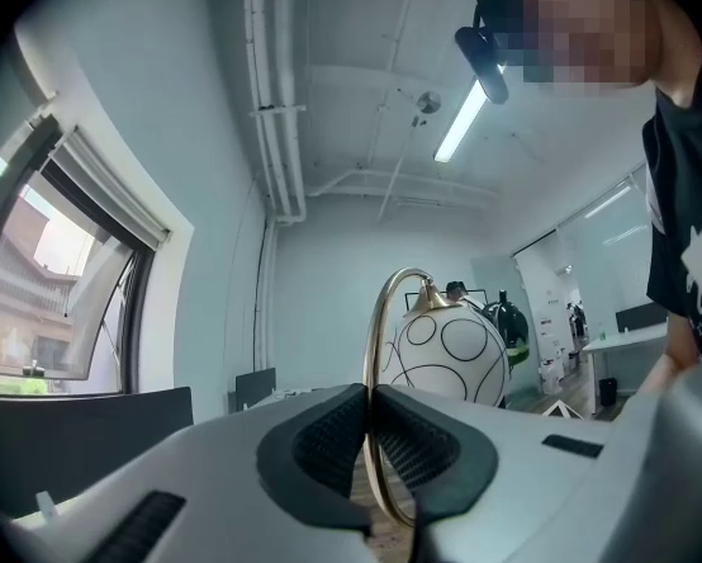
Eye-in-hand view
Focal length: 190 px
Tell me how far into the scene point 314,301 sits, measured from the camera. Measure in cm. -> 223 cm
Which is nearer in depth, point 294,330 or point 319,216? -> point 294,330
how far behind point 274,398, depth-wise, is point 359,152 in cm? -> 94 cm
